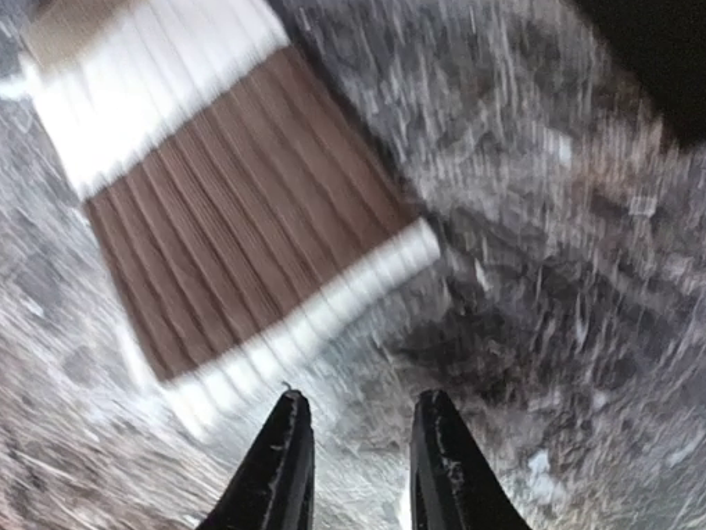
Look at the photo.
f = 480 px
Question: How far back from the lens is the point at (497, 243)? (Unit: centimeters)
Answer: 12.1

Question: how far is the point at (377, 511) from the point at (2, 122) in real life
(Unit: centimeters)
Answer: 19.7

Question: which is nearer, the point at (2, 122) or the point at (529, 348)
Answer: point at (529, 348)

